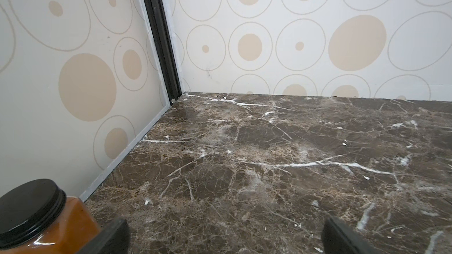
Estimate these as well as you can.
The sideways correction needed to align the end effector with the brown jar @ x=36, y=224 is 0.123 m left.
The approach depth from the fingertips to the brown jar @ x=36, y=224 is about 0.022 m.
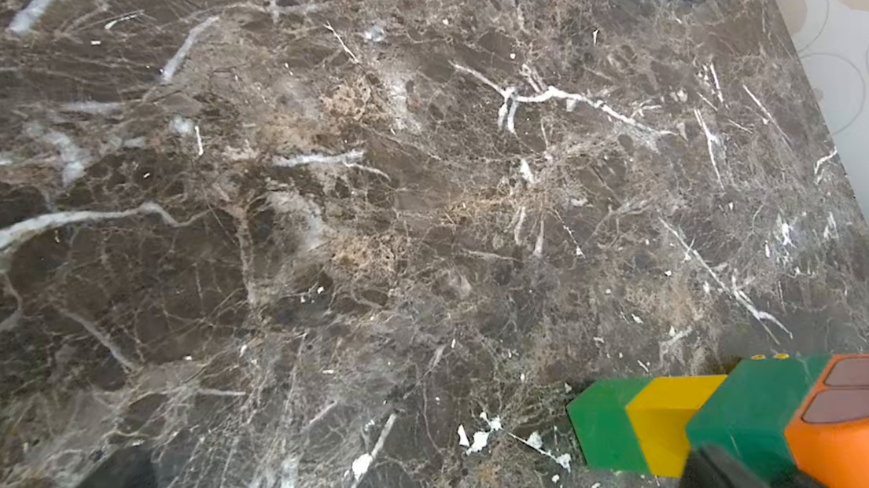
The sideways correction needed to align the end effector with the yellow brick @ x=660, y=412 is 0.112 m right.
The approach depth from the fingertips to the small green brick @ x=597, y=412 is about 0.129 m.
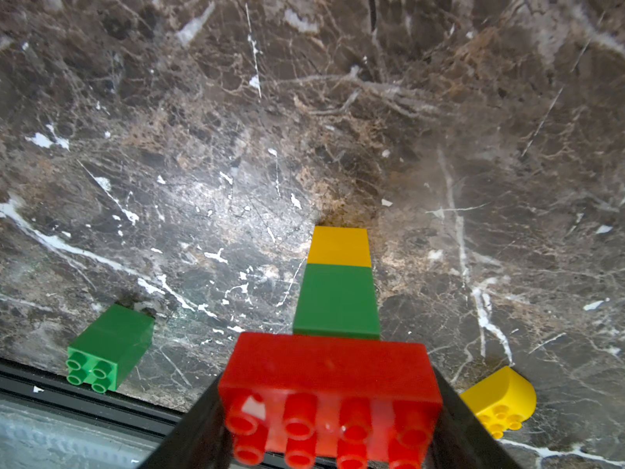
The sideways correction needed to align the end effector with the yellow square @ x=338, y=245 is 0.004 m right.
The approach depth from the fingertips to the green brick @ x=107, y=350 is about 0.060 m.
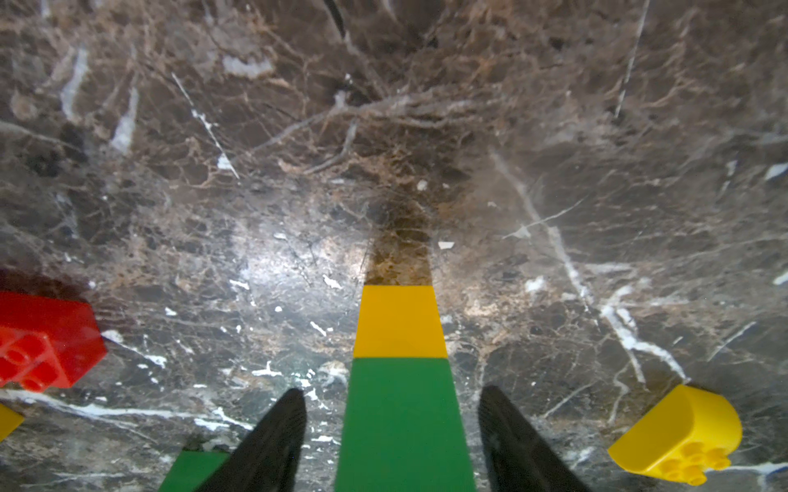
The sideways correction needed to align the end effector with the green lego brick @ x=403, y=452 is 0.002 m right.
